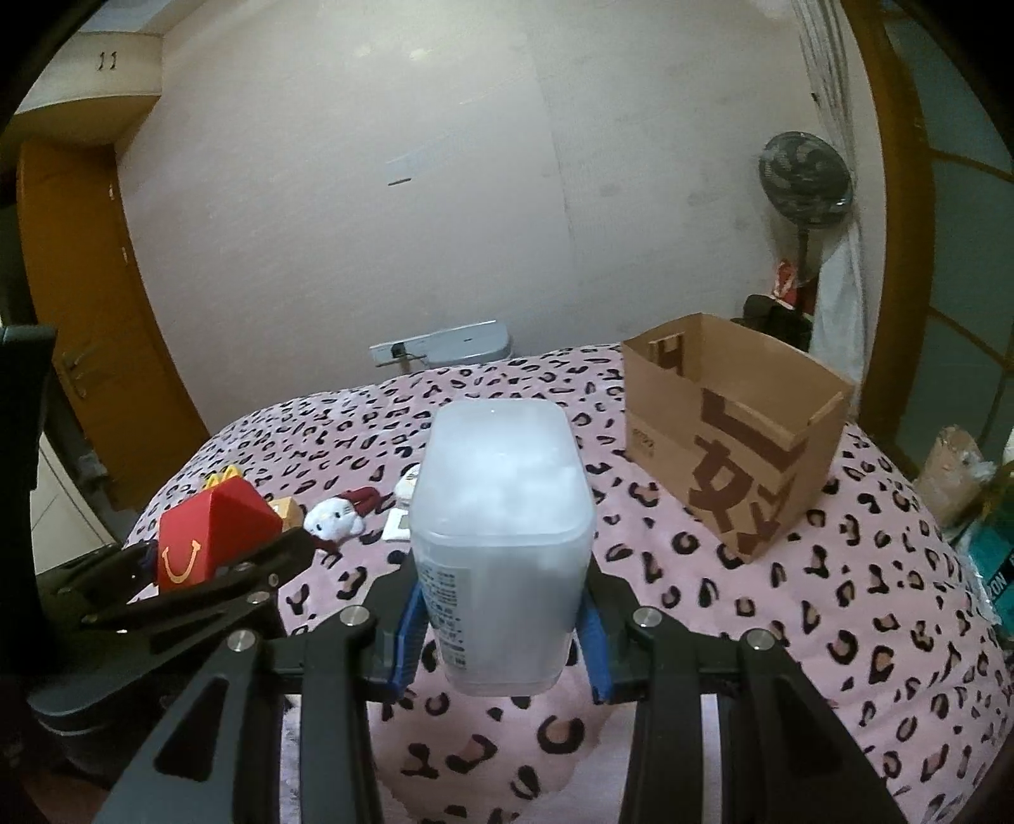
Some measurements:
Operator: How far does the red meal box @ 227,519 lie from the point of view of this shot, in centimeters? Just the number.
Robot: 12.1
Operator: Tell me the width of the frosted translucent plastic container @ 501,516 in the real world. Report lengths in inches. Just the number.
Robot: 1.5
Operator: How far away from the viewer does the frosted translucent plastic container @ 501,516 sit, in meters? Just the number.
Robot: 0.078
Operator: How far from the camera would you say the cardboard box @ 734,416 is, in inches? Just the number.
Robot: 11.1
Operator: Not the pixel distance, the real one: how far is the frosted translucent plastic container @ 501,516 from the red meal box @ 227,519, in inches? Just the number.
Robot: 4.5
